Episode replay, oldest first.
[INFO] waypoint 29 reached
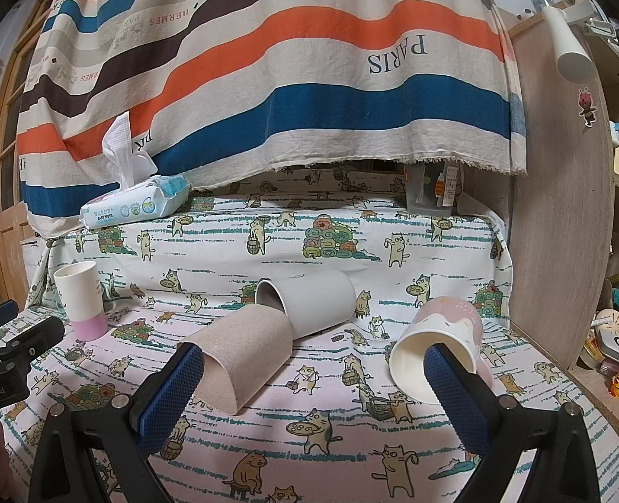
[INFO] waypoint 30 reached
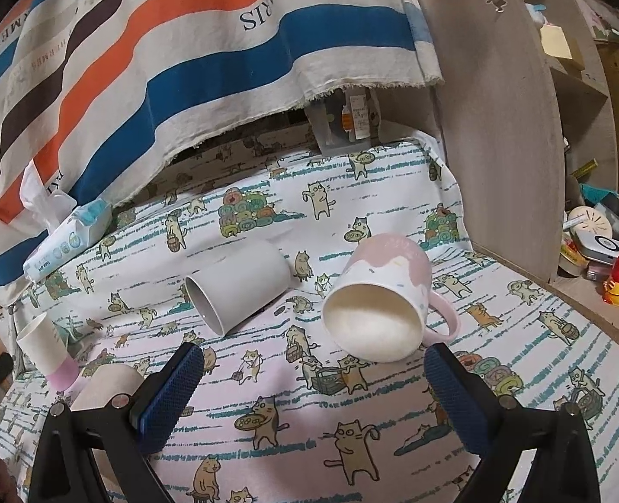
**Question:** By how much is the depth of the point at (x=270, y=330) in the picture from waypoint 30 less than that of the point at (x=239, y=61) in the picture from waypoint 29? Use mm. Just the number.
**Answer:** 57

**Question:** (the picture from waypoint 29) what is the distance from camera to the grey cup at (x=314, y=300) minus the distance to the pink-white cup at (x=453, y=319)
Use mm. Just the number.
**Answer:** 102

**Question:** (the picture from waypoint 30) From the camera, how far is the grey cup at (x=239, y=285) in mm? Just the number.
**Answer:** 279

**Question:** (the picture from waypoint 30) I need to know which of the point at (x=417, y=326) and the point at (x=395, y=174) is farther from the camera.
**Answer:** point at (x=395, y=174)

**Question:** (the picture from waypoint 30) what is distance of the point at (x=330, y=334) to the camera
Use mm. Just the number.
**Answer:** 215

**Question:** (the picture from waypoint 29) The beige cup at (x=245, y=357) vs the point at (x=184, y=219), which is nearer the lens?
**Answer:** beige cup at (x=245, y=357)

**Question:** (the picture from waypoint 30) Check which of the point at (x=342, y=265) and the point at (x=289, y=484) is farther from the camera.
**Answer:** point at (x=342, y=265)

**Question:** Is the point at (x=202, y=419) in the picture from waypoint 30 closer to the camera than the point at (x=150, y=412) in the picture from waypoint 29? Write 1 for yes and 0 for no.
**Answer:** 0

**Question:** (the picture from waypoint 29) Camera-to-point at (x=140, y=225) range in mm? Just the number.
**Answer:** 380

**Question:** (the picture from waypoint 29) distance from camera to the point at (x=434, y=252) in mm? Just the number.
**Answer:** 373

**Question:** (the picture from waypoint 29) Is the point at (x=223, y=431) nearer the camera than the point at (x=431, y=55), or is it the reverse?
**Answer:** point at (x=223, y=431)

